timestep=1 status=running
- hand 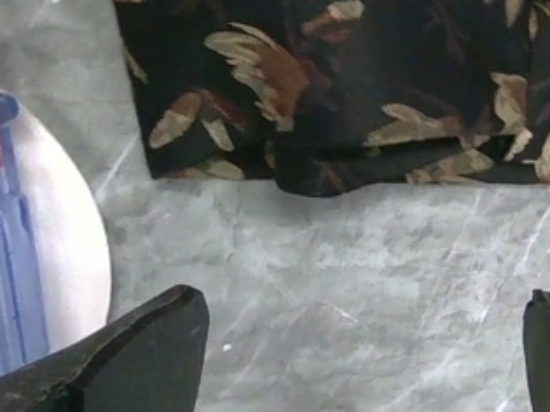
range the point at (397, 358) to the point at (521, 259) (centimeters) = 5.6
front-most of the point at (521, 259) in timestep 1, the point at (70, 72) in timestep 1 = point at (70, 72) in timestep 1
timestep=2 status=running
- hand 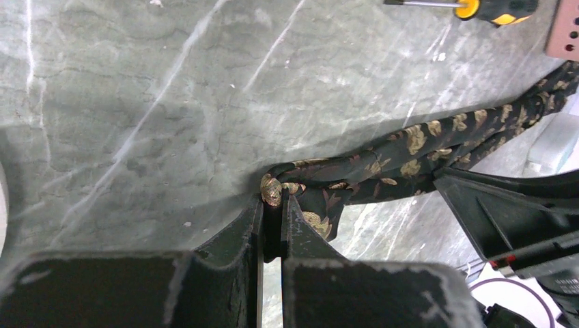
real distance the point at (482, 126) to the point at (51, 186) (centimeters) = 33.4
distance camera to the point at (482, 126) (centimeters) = 28.8
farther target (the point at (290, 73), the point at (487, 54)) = point at (487, 54)
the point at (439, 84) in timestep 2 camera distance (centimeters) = 23.1
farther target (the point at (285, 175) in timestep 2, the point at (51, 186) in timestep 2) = point at (285, 175) in timestep 2
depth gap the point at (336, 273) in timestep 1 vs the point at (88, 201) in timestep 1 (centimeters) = 3.5
